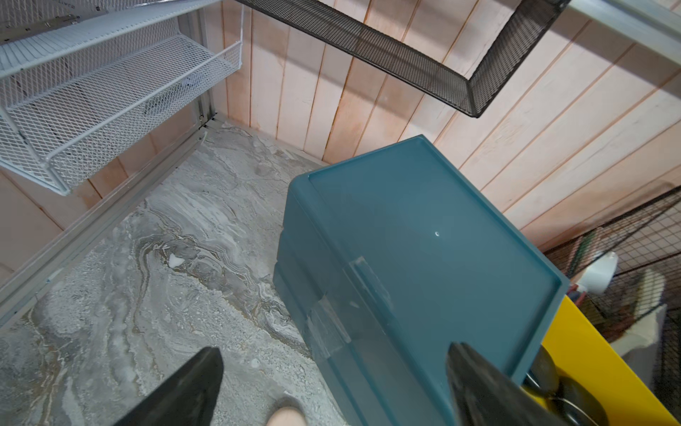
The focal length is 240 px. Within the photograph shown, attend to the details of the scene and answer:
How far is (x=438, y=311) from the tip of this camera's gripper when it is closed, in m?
0.101

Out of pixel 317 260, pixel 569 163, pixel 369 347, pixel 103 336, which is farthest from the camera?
pixel 569 163

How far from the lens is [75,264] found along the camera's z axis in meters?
0.310

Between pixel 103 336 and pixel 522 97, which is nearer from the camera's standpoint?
pixel 103 336

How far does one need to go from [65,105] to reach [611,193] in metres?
0.851

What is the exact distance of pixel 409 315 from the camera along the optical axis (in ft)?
0.516

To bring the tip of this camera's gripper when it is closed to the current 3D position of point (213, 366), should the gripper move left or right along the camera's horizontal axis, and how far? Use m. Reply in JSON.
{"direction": "left", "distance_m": 0.046}

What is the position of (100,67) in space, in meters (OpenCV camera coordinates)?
(-0.312, -0.188, 0.318)

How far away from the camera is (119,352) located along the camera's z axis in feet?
0.909

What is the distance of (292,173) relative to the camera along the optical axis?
19.60 inches

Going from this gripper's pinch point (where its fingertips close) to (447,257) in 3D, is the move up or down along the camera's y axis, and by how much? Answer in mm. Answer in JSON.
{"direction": "up", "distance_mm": 20}

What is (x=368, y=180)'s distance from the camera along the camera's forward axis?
0.215 metres

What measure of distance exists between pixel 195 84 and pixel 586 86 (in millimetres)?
575

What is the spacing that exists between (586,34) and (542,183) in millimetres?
235

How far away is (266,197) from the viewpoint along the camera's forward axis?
0.448m

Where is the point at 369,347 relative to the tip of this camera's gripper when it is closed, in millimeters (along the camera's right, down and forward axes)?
(26, 39, 82)

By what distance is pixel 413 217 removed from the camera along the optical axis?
20.7 centimetres

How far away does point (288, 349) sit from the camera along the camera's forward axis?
327mm

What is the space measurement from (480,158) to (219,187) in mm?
499

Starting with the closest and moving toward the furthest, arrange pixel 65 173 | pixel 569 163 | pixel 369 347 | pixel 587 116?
pixel 369 347 < pixel 65 173 < pixel 587 116 < pixel 569 163

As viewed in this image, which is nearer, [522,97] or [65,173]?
[65,173]

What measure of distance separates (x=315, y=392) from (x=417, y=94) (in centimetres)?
46.6

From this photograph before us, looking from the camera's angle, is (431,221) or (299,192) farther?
(431,221)

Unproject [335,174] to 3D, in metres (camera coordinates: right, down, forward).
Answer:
(0.001, -0.035, 0.206)

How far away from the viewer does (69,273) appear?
0.305 metres

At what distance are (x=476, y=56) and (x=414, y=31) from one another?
0.332ft

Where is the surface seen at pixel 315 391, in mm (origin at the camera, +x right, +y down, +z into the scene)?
(-25, 210, 309)
